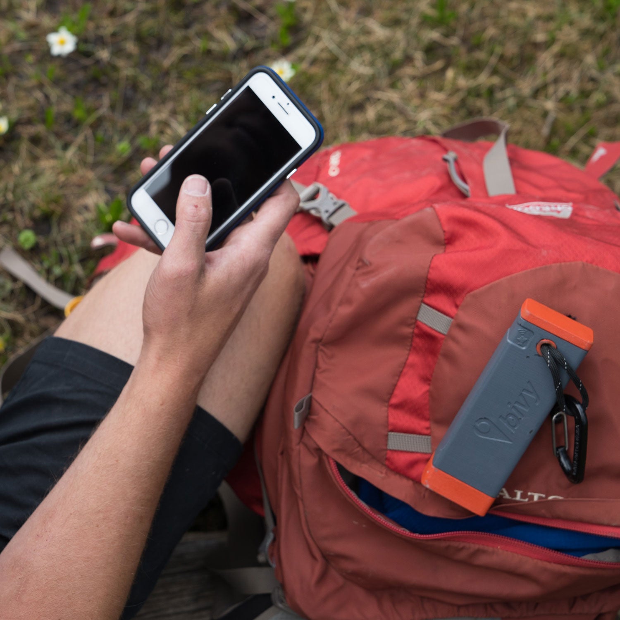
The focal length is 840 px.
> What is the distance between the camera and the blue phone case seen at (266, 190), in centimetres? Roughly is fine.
54
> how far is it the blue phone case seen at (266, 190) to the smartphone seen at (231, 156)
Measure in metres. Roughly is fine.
0.03
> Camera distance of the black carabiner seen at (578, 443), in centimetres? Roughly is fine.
48
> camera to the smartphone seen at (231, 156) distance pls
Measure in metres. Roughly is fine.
0.55
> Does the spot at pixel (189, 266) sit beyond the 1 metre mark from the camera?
no
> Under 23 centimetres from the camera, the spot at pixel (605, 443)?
no
